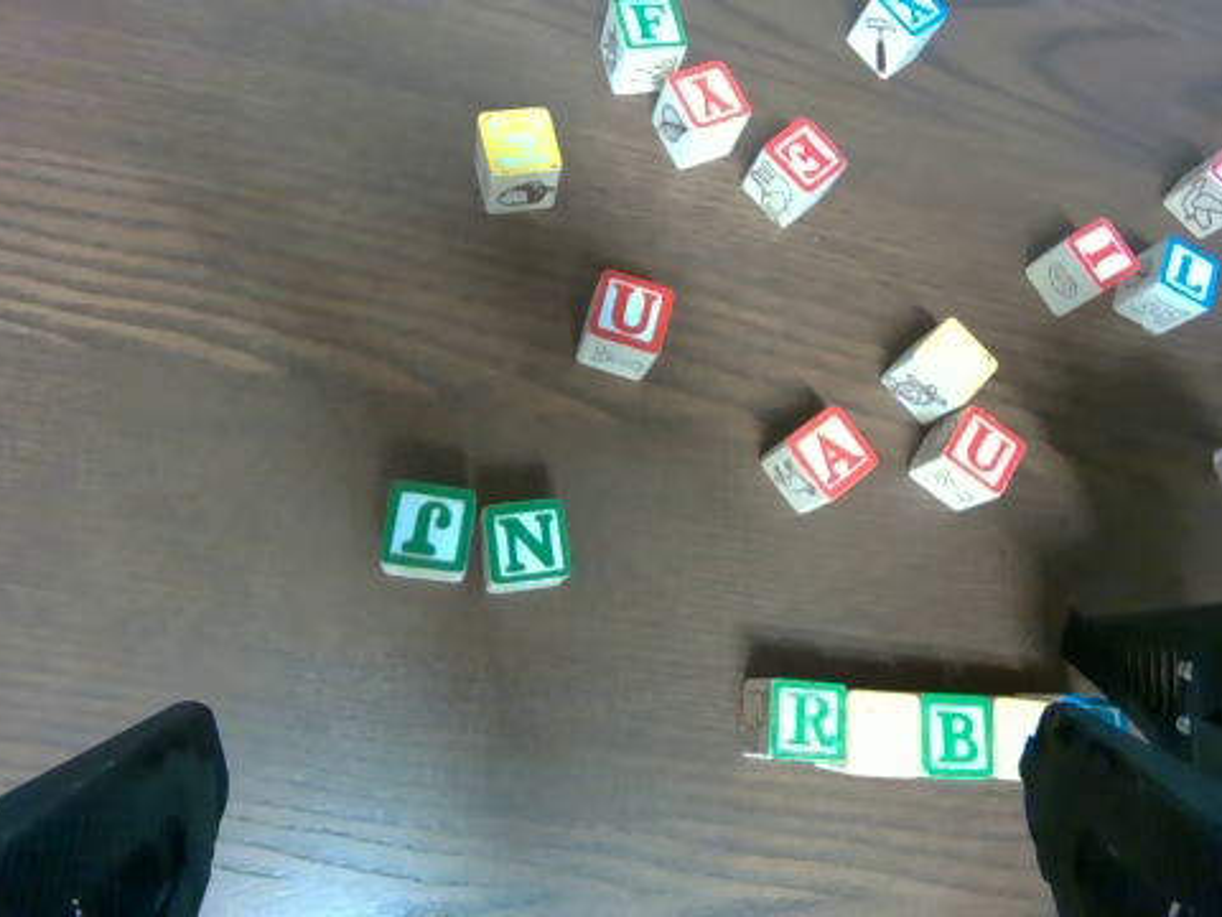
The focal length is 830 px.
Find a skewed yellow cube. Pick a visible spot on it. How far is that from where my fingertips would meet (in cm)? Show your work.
Where the fingertips would meet: pixel (607, 752), depth ≈ 9.5 cm
Skewed yellow cube: pixel (518, 149), depth ≈ 33.9 cm
Forward = object depth - fingertip depth = 33.9 - 9.5 = 24.4 cm
Right of the fingertips ≈ -3.9 cm
Down from the fingertips ≈ -16.1 cm
Distance = √(forward² + right² + down²) = √(24.4² + (-3.9)² + (-16.1)²) = 29.5 cm
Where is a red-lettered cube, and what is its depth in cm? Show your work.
Position in the image: (963, 467)
Opposite edges: (941, 501), (995, 420)
Size in the image = √((995 - 941)² + (501 - 420)²) = 97 px
Physical size ≈ 4.1 cm
Distance = focal length × physical size / size in the image = 830 × 4.1 / 97 = 35.1 cm
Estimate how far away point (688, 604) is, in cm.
33.5
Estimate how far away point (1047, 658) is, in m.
0.362
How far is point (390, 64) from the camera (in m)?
0.372
